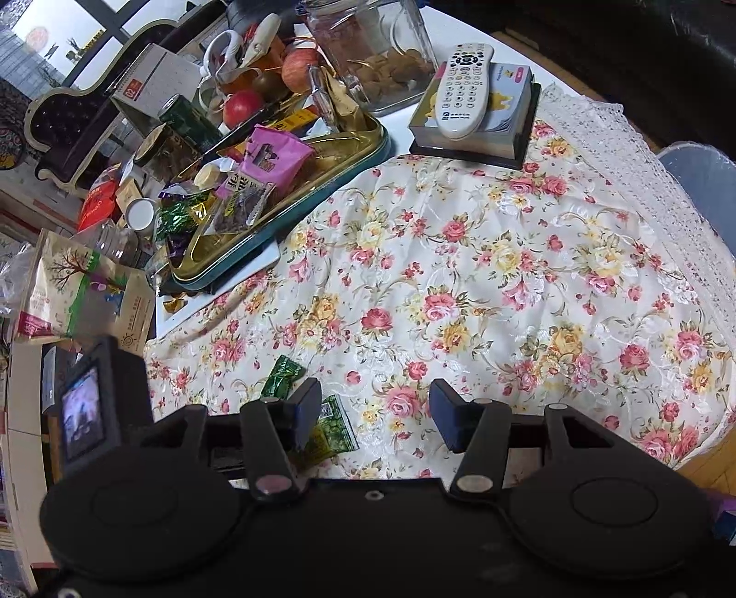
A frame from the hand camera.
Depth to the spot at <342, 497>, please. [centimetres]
5.4 cm
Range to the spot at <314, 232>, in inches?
13.5 in
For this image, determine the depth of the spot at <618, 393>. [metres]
0.207 m
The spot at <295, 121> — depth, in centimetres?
38.2 cm
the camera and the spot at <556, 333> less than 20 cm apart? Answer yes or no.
no
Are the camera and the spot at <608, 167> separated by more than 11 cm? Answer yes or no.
yes
